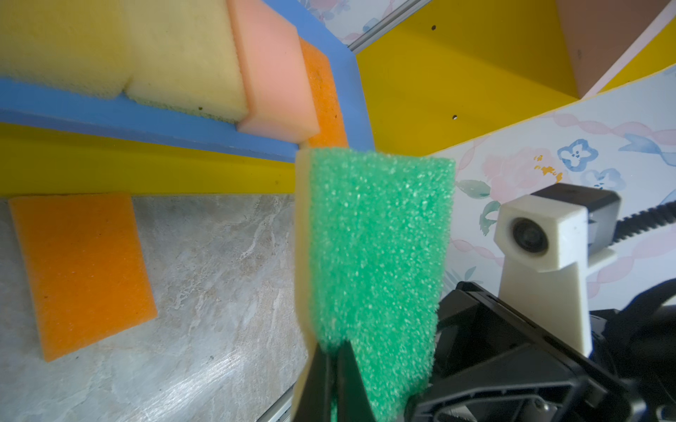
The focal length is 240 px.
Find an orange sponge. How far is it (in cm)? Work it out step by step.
Position in the image: (76, 232)
Endpoints: (69, 195), (101, 339)
Size in the image = √((101 − 69)² + (339 − 195)²) = 148 px
Real size ≈ 11.4 cm
Distance from the camera = focal length × real size / size in the image = 240 × 11.4 / 148 = 18.5 cm
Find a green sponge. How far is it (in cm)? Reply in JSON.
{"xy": [374, 203], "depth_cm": 8.5}
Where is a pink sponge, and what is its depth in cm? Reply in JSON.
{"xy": [282, 116], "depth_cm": 19.0}
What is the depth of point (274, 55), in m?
0.20
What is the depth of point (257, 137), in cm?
20.2
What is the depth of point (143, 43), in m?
0.12
